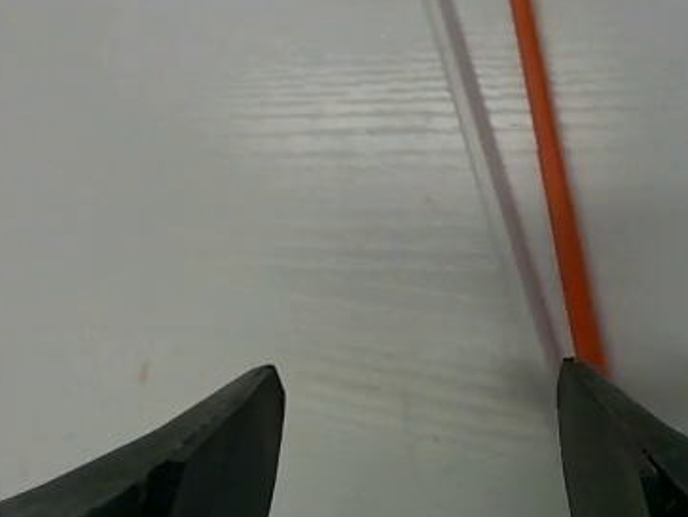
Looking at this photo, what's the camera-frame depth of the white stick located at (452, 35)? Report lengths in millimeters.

~195 mm.

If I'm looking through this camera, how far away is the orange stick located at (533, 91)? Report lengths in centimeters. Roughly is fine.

~19 cm.

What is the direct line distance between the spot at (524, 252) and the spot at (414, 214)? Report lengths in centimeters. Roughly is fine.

~3 cm.

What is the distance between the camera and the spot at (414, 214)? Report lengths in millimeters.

~204 mm.

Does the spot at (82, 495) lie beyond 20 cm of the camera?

No.

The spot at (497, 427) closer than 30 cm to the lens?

Yes.

